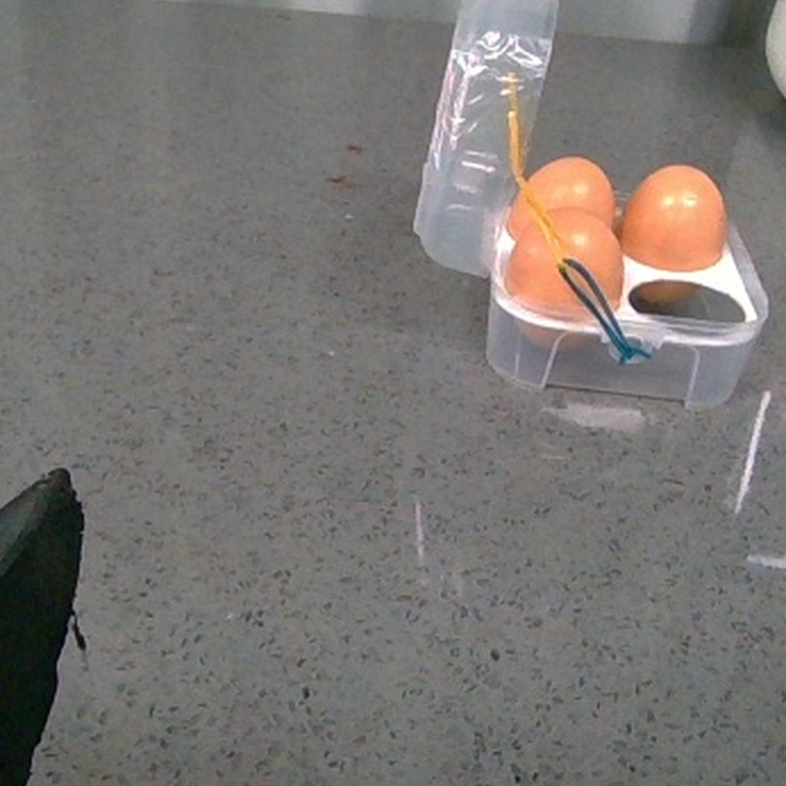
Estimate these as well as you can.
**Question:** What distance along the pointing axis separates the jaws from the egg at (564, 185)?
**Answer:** The egg at (564, 185): 9.8 inches.

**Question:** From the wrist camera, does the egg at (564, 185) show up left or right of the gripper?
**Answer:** Right.

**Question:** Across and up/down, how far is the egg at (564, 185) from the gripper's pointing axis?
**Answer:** Shift 2.6 inches to the right and 2.4 inches down.

